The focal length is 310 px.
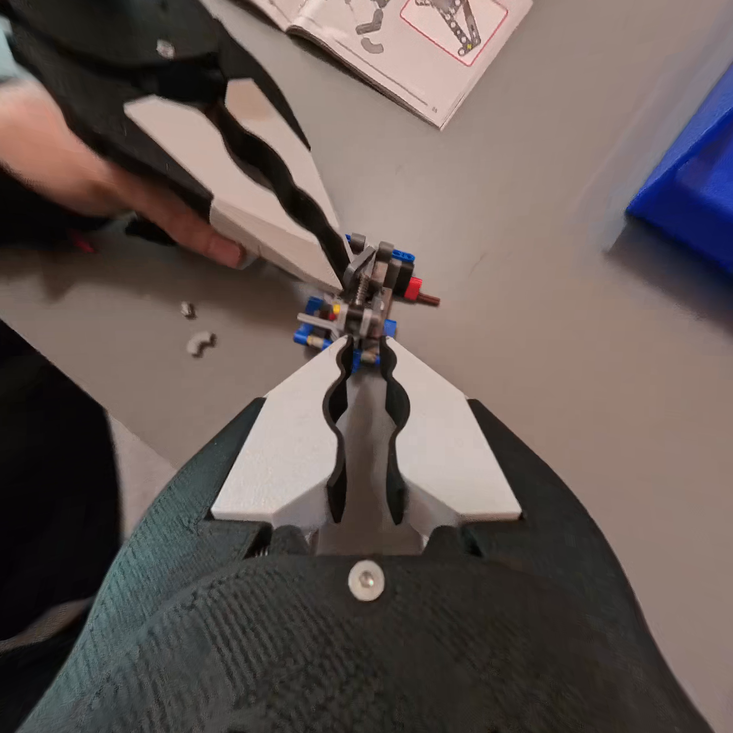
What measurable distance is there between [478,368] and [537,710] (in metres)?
0.174

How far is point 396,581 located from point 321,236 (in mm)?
143

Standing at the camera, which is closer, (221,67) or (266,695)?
(266,695)

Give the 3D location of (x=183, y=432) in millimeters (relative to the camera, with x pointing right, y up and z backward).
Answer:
(-127, -45, -212)

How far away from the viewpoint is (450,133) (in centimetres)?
20.7

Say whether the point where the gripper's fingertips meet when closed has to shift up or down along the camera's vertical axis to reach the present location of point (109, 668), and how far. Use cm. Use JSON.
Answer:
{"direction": "down", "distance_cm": 5.5}

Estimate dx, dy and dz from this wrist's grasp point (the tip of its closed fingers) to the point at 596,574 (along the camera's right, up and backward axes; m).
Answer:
(0.041, -0.051, 0.099)

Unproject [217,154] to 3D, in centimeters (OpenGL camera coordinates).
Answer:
(-6.1, 8.6, -12.5)

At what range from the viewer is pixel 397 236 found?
8.16 inches

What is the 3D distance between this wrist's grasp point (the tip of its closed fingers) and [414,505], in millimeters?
95

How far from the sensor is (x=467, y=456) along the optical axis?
0.248 ft

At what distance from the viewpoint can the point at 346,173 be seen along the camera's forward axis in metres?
0.212

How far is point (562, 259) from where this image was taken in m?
0.198

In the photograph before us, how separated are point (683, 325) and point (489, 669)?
0.242 meters

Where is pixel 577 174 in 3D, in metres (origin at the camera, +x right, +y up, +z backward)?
(0.136, 0.124, -0.199)

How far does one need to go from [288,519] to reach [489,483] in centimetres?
4.5

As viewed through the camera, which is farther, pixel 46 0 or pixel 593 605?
pixel 46 0

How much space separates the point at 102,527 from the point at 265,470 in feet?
0.918

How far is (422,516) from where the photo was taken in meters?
0.070

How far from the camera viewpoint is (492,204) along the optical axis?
203 millimetres

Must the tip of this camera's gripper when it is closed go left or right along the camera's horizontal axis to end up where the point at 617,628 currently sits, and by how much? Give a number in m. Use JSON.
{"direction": "right", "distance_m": 0.039}

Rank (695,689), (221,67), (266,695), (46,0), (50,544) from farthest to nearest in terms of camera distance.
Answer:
(50,544) → (695,689) → (221,67) → (46,0) → (266,695)

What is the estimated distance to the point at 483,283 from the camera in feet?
0.660

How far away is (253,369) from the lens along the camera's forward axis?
0.211 metres

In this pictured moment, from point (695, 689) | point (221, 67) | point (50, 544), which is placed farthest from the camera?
point (50, 544)

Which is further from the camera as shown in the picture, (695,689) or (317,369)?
(695,689)

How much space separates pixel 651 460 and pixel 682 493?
0.025 metres
